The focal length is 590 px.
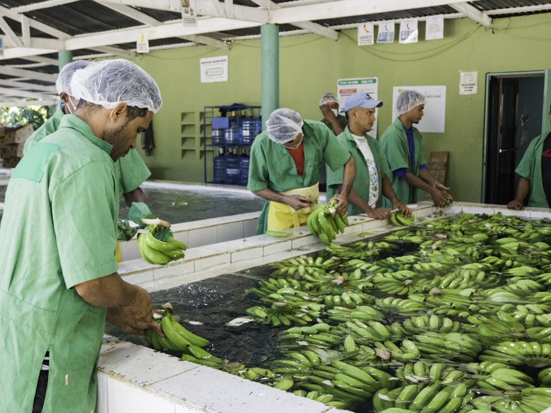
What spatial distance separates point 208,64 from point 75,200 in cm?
1202

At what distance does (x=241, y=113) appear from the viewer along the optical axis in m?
12.6

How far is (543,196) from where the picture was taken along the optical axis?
638 cm

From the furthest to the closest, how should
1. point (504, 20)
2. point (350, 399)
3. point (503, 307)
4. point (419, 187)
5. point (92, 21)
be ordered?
point (92, 21) > point (504, 20) > point (419, 187) > point (503, 307) > point (350, 399)

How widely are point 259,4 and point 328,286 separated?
6752 mm

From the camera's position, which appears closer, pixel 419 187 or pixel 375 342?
pixel 375 342

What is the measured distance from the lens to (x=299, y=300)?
3.21 m

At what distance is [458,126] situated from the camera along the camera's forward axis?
10.0 metres

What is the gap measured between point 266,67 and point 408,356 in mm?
7725

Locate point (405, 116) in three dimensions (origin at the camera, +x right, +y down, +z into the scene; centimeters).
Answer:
(142, -99, 645)

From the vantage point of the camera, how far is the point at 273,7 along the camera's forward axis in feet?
30.5

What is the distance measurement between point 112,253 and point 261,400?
68cm

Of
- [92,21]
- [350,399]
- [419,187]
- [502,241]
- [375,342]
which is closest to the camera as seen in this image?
[350,399]

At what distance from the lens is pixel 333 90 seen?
11.3 m

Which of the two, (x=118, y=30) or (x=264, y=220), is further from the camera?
(x=118, y=30)

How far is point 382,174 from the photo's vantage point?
6.21 metres

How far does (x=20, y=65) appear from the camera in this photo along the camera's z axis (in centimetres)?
1661

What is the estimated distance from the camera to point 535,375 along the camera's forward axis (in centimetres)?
232

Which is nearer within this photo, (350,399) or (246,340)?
(350,399)

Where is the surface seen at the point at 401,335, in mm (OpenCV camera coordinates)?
(585, 600, 2714)

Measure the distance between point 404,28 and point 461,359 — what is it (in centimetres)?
809

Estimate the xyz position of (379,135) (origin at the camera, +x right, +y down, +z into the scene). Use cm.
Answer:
(195, -133, 1103)

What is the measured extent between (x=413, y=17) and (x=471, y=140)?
229cm
